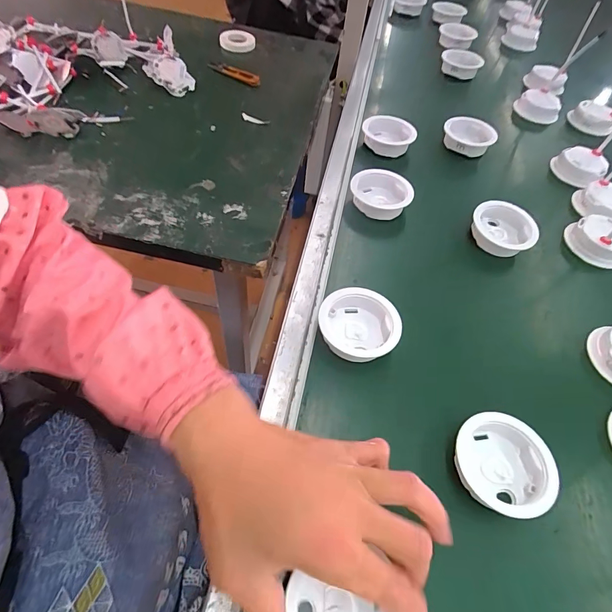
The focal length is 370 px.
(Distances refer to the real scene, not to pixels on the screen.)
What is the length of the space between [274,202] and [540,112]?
0.484 meters

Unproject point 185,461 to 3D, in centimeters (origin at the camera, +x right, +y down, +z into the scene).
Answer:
(-6.3, 8.2, 19.4)

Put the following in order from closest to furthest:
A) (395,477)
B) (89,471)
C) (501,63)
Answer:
(395,477) < (89,471) < (501,63)

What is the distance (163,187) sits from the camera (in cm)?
47.0

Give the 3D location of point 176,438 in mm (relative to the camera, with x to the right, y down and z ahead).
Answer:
(-69, 71, 197)

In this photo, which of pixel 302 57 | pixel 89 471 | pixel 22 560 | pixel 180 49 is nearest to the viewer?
pixel 22 560

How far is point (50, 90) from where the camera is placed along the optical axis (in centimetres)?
54.0

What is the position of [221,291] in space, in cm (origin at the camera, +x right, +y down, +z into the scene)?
(-13.0, -2.2, 57.4)

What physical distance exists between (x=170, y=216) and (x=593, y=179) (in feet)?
1.807

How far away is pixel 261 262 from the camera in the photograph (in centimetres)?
42.0

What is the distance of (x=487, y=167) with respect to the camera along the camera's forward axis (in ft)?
1.852

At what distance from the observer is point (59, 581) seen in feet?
0.882

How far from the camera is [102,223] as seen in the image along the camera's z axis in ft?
1.398

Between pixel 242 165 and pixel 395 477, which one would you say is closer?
pixel 395 477

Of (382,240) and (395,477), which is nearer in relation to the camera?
(395,477)

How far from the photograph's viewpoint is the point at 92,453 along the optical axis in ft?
1.033

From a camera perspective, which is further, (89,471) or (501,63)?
(501,63)

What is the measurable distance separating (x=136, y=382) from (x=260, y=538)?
105 millimetres

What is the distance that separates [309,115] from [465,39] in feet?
1.101

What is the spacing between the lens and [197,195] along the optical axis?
465 mm

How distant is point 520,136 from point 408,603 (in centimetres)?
70.1

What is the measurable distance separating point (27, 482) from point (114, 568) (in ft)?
0.312

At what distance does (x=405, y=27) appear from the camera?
82.7cm
